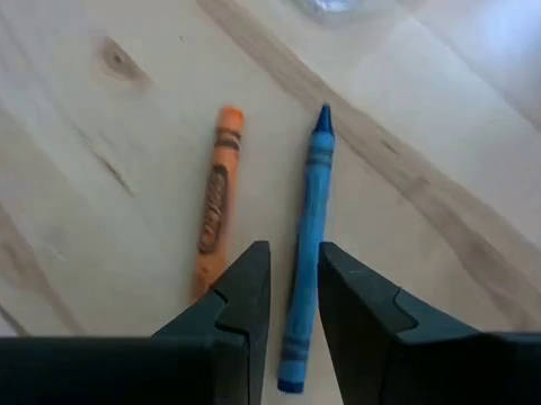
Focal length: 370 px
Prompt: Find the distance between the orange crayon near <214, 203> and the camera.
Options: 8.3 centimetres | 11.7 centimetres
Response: 11.7 centimetres

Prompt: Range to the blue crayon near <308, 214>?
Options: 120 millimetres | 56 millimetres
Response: 120 millimetres

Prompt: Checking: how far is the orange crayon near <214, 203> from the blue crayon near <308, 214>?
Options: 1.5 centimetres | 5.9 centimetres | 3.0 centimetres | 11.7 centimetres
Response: 3.0 centimetres

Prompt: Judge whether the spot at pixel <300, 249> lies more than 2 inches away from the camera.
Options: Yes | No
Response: Yes

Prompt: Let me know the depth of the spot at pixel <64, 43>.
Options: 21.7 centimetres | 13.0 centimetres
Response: 13.0 centimetres

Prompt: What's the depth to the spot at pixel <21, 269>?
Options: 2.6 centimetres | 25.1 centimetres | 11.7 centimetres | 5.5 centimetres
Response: 11.7 centimetres

